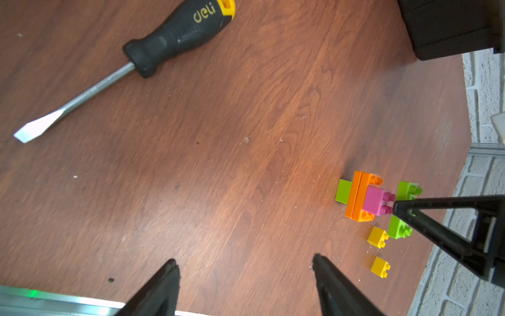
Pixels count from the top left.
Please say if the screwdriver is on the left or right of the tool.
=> Left for the screwdriver.
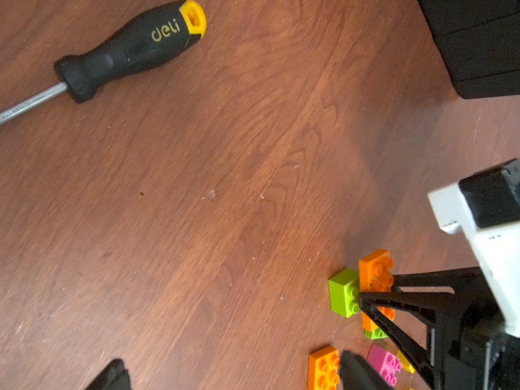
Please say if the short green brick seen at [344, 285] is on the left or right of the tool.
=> Right for the short green brick seen at [344, 285].
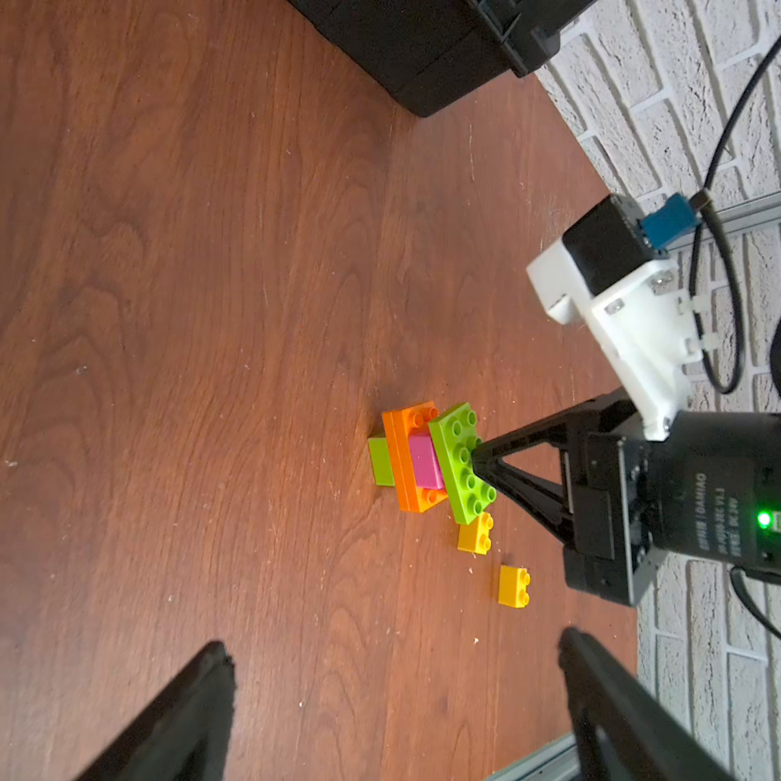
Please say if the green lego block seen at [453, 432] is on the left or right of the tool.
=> Right for the green lego block seen at [453, 432].
